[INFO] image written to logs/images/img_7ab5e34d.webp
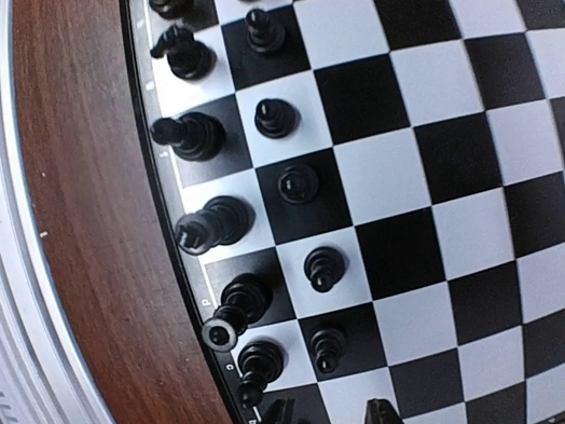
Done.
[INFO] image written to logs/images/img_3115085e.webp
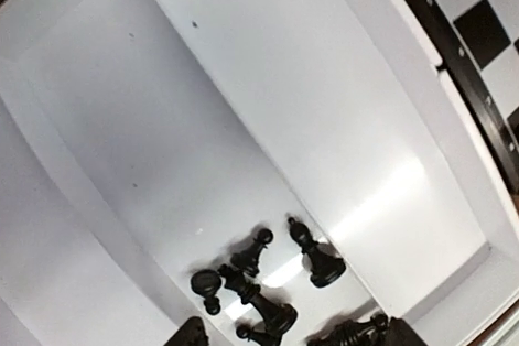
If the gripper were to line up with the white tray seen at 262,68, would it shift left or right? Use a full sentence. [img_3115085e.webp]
The white tray seen at 262,68 lies to the gripper's left.

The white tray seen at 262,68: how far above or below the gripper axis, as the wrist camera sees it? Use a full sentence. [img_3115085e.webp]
To line the gripper up with the white tray seen at 262,68 in its own frame, it must move 48 millimeters up.

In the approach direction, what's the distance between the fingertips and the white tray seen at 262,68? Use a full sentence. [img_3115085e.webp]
The fingertips would come level with the white tray seen at 262,68 after a forward move of 110 millimeters.

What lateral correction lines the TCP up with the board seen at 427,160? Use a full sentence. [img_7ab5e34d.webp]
To be in line with the board seen at 427,160, the fingertips should slide 38 millimeters right.

